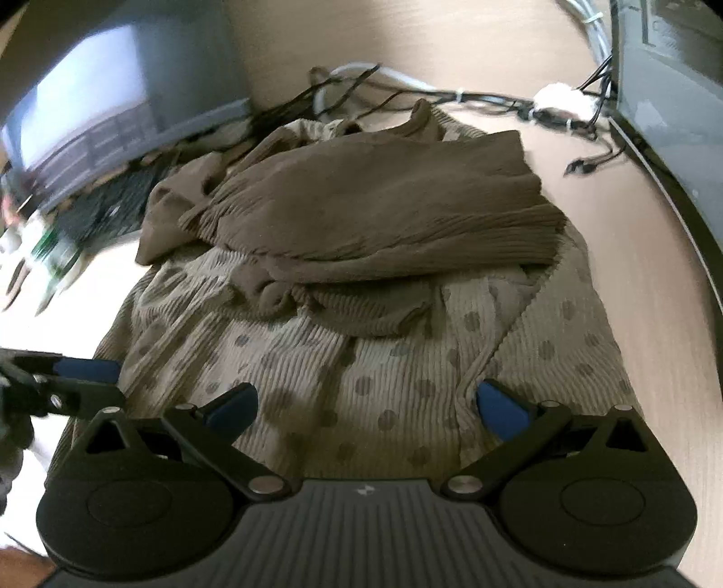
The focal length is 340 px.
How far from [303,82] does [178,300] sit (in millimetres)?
376

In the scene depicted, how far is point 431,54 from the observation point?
0.34m

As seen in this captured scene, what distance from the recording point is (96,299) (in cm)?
25.0

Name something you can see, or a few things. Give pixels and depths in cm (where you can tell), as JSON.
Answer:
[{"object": "dotted garment", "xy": [362, 371], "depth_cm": 13.6}, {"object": "desk", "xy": [669, 317]}]

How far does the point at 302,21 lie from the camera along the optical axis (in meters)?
0.33

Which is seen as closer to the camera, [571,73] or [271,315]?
[271,315]

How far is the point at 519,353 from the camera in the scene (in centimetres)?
11.6

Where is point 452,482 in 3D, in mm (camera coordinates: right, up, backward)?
(15, -34, -56)

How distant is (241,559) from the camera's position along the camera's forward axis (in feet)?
0.12

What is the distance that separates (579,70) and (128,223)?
0.58 meters

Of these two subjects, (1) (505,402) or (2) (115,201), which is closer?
(1) (505,402)

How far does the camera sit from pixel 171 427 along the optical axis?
69mm

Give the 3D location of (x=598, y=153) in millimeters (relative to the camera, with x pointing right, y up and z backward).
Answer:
(204, 134, -231)

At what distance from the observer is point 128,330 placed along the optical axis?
185mm

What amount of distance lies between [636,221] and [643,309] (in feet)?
0.27

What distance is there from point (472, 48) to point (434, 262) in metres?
0.36

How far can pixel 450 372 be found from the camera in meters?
0.12

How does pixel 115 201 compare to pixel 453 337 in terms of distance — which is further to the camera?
pixel 115 201
